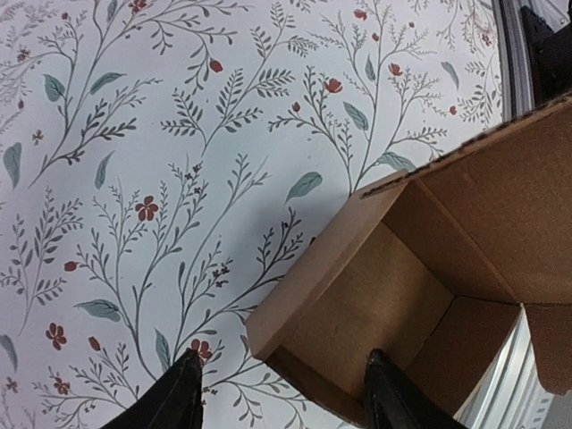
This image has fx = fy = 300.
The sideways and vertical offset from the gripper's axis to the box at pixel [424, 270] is 9.2 centimetres right and 2.6 centimetres down.
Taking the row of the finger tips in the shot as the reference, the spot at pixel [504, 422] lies below it.
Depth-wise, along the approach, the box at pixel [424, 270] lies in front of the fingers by 8.8 centimetres.
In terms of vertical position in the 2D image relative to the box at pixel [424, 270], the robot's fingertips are further down.
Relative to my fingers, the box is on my right.
